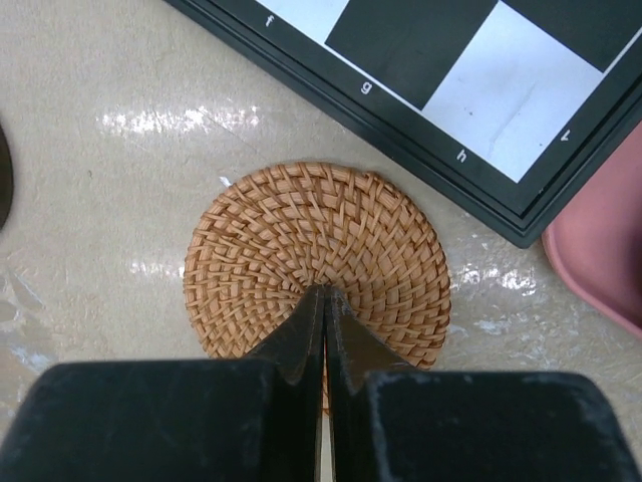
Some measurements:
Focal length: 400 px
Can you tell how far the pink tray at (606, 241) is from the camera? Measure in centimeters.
About 13.2 cm.

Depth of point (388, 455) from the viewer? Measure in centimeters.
About 2.9 cm.

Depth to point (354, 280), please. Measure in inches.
About 5.8 in.

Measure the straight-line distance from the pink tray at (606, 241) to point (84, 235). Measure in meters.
About 0.203 m.

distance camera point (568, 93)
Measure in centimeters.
About 11.0 cm.

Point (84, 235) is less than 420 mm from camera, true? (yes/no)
Yes.

